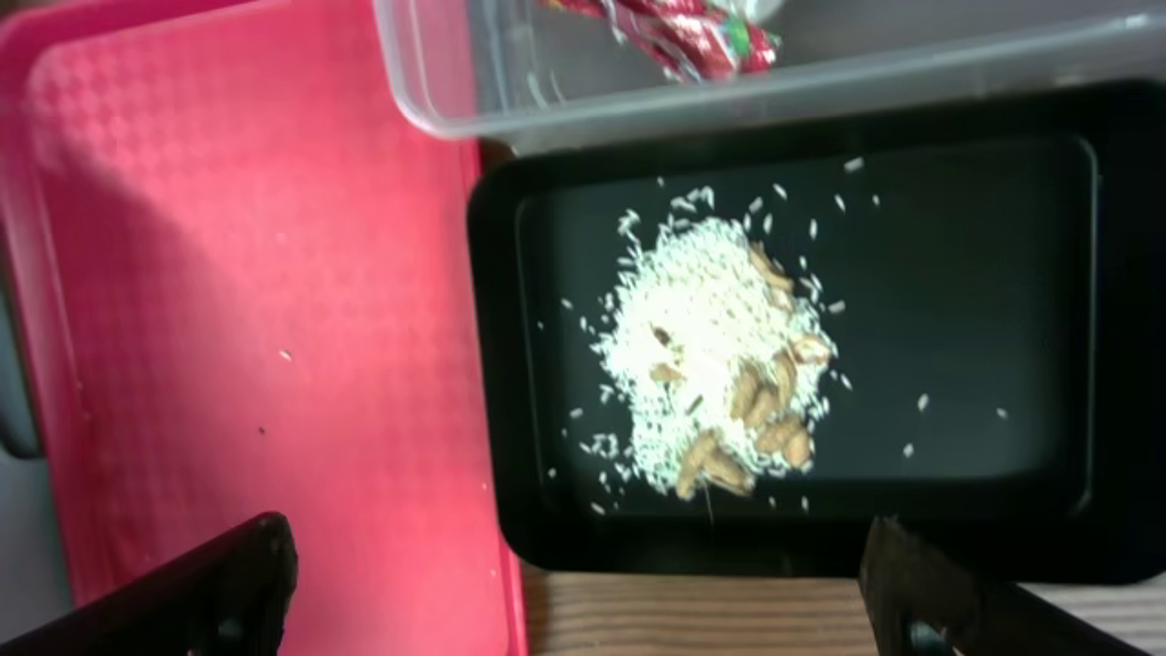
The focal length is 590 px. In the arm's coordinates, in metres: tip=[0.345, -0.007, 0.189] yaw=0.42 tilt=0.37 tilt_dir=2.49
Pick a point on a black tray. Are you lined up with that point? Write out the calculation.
Black tray: pixel (970, 265)
Spot straight below the gripper: (652, 357)
Offset right in the picture ~ 0.136 m
Offset up in the picture ~ 0.047 m
Picture right, in the arm's axes = (cos(yaw), sin(yaw)) = (cos(0.42), sin(0.42)) = (0.913, 0.408)
Picture up, in the arm's axes = (-sin(yaw), cos(yaw)) = (-0.408, 0.913)
Move = offset right * picture right + offset up * picture up = 0.136 * (0.913, 0.408) + 0.047 * (-0.408, 0.913) = (0.105, 0.098) m
New position = tip + move = (0.345, -0.007) + (0.105, 0.098) = (0.450, 0.091) m
Length of the move = sqrt(0.105**2 + 0.098**2) = 0.144 m
Lined up (within 0.02 m)? 0.144 >= 0.02, so no
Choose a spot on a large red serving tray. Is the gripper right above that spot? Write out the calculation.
Large red serving tray: pixel (232, 199)
Spot straight below the gripper: (652, 357)
Offset right in the picture ~ -0.234 m
Offset up in the picture ~ 0.078 m
Picture right, in the arm's axes = (cos(yaw), sin(yaw)) = (cos(0.42), sin(0.42)) = (0.913, 0.408)
Picture up, in the arm's axes = (-sin(yaw), cos(yaw)) = (-0.408, 0.913)
Move = offset right * picture right + offset up * picture up = -0.234 * (0.913, 0.408) + 0.078 * (-0.408, 0.913) = (-0.245, -0.024) m
New position = tip + move = (0.345, -0.007) + (-0.245, -0.024) = (0.100, -0.031) m
Length of the move = sqrt((-0.245)**2 + (-0.024)**2) = 0.246 m
Lined up (within 0.02 m)? 0.246 >= 0.02, so no
